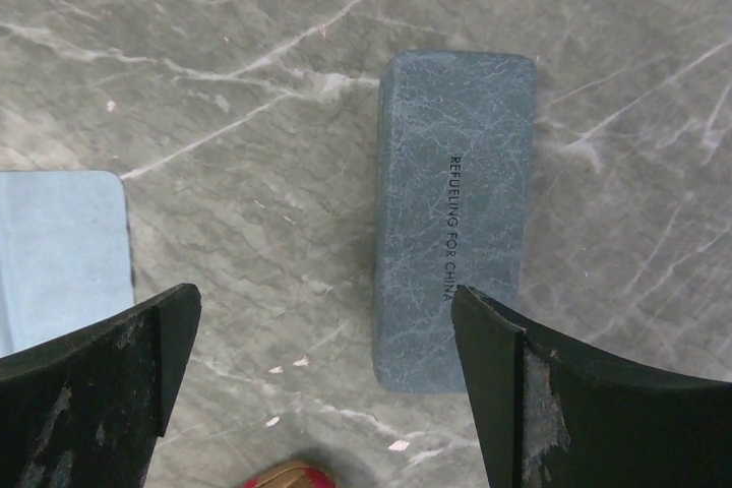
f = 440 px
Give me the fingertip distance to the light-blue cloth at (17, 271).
18.1 cm
